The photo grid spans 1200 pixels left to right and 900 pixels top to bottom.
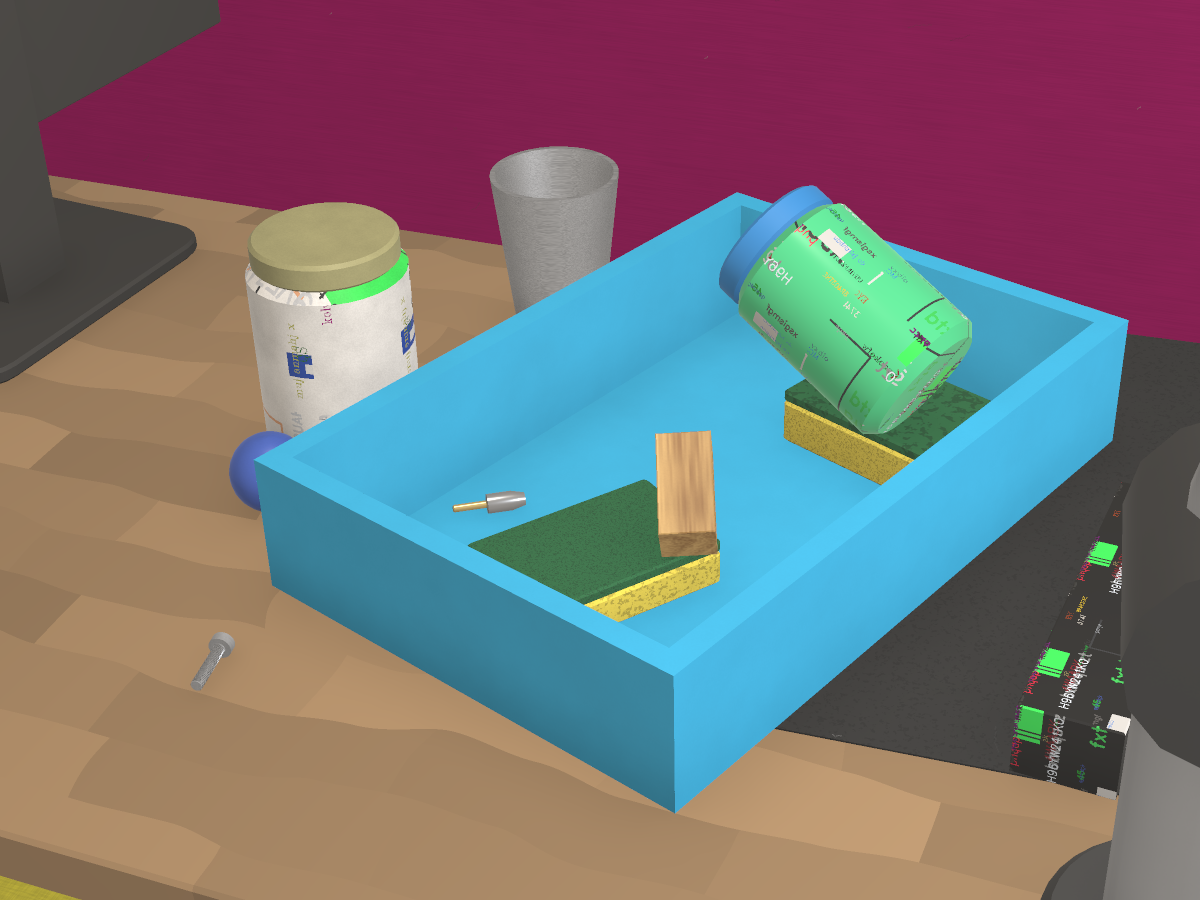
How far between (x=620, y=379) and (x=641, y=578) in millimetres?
220

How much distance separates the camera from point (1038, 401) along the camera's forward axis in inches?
38.33

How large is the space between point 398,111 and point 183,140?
21.2cm

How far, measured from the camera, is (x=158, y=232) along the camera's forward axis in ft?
4.26

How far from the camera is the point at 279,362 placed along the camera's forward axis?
101.5 cm

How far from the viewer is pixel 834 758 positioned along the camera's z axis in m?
0.86

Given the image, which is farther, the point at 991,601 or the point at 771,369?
the point at 771,369

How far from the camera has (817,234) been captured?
38.54 inches

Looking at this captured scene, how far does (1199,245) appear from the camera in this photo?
134.5 cm

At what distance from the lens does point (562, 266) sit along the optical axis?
1147mm

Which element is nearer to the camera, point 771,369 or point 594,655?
point 594,655

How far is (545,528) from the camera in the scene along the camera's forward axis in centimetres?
96.2

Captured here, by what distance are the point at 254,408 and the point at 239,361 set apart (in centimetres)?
5.8

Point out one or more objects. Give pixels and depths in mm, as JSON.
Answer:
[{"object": "block", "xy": [686, 494], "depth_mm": 924}, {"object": "jar", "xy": [844, 309], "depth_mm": 967}]

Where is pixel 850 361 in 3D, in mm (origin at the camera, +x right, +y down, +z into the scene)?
(124, -44, 967)

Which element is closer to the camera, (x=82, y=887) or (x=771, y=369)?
(x=82, y=887)

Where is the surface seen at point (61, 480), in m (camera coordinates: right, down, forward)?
(-0.294, 0.017, 1.065)

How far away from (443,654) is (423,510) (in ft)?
0.47
